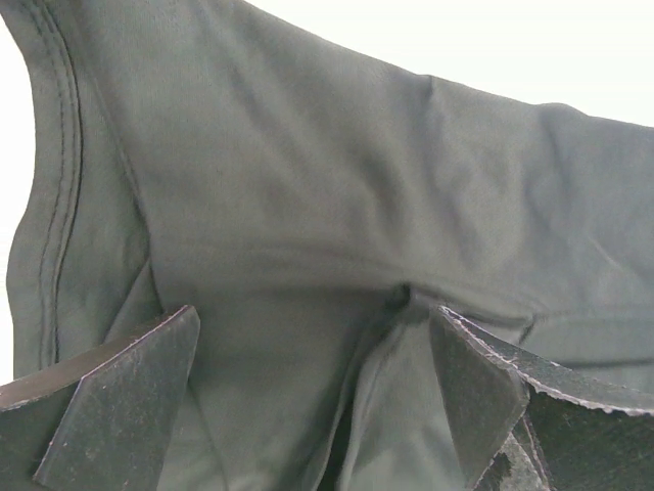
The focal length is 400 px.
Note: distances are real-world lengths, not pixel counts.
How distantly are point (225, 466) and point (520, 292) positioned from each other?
162mm

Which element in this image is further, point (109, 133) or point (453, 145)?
point (453, 145)

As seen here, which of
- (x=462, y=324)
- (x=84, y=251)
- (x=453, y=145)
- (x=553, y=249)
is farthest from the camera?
(x=553, y=249)

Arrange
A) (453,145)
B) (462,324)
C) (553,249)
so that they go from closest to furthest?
(462,324) < (453,145) < (553,249)

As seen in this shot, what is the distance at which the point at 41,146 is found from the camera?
13.3 centimetres

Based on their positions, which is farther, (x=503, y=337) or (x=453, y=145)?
(x=503, y=337)

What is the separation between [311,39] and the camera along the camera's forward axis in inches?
5.85

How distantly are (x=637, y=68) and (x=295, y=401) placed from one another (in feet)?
0.741

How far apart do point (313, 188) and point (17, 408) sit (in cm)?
11.7

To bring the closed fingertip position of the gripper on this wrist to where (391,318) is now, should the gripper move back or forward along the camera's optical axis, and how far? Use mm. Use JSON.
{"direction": "forward", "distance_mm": 33}

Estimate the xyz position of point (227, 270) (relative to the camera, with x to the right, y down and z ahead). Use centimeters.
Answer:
(-4.2, 0.8, 15.6)

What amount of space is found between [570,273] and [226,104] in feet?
0.602

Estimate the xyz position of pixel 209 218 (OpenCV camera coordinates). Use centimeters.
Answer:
(-4.6, -1.1, 14.9)

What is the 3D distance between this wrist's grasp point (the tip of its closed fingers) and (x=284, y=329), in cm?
2.8

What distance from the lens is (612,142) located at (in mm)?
194

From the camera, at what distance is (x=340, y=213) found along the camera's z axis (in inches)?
6.49

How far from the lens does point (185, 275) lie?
0.152 m

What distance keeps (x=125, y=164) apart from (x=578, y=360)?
0.789 feet

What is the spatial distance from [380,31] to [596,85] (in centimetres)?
11.0

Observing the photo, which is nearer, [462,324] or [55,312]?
[462,324]

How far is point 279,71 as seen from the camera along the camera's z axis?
0.148 m

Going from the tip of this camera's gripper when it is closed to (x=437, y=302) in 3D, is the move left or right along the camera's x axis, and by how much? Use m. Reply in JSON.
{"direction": "right", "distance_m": 0.057}

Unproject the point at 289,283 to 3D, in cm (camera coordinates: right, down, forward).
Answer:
(-1.8, 1.5, 16.6)

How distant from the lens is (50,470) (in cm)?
7.0

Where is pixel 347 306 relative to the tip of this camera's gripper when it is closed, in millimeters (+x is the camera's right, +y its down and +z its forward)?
(14, 1, 27)

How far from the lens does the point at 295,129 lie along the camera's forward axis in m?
0.154

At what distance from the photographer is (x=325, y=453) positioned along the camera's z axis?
0.614 ft
